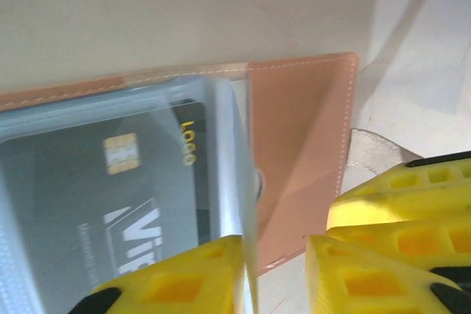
<question>In the direction the fingers point, how far is the dark credit card at [125, 195] ahead of the jaws in cm? Number only.</question>
<answer>0.9</answer>
<question>How far is the dark credit card at [125, 195] displaced vertically from the end effector's aim, in the end effector frame in cm? Number only. Count down as positive.</question>
<answer>-1.2</answer>
<question>sideways offset the dark credit card at [125, 195] vs gripper
Use cm. Number only. Count right as positive.</question>
<answer>-4.4</answer>
